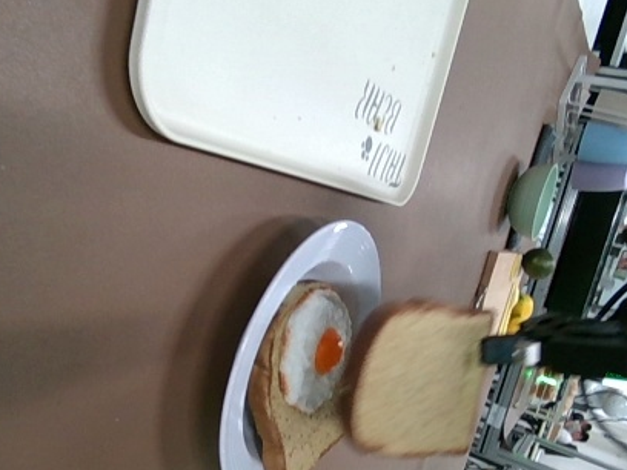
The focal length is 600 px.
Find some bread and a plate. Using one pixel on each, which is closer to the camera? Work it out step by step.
Bread: at (414, 378), depth ~ 49.1 cm
Plate: at (338, 257), depth ~ 43.2 cm
Comparison: 43.2 < 49.1
Closer: plate
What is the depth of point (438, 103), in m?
0.552
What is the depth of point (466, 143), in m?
0.713
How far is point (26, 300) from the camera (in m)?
0.246
